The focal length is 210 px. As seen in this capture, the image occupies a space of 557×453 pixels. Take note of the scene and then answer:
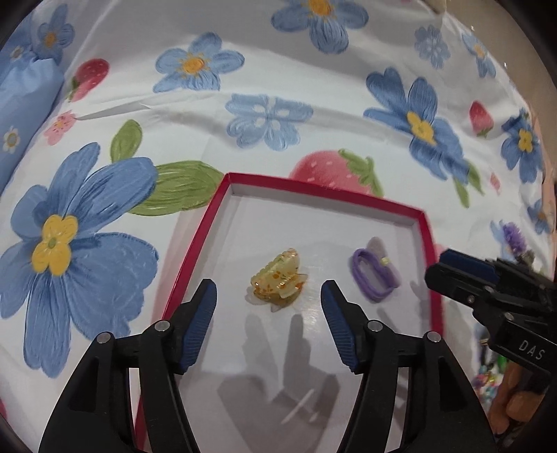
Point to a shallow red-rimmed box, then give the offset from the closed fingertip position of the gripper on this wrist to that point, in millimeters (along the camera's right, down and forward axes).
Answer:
(195, 257), offset (-57, -12, 31)

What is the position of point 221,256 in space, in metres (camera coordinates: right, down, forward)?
(-0.040, 0.023, 0.176)

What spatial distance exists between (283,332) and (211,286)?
0.239 ft

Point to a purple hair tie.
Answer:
[374, 273]

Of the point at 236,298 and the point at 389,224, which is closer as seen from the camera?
the point at 236,298

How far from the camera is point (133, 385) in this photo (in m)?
0.10

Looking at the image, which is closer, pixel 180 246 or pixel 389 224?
pixel 180 246

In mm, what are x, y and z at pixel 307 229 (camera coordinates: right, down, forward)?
(36, 1, 196)

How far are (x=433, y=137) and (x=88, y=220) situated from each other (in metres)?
0.57

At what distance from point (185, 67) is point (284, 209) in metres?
0.28

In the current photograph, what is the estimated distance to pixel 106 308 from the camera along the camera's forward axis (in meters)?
0.13

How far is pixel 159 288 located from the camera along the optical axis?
15.0cm

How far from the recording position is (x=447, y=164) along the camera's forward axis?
277mm

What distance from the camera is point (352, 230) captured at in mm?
197

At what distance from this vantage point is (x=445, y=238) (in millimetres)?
198

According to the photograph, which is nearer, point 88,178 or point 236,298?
point 236,298

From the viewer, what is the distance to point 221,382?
0.12 m

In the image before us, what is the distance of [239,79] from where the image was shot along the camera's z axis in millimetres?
263

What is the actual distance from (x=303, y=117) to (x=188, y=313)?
0.863 feet
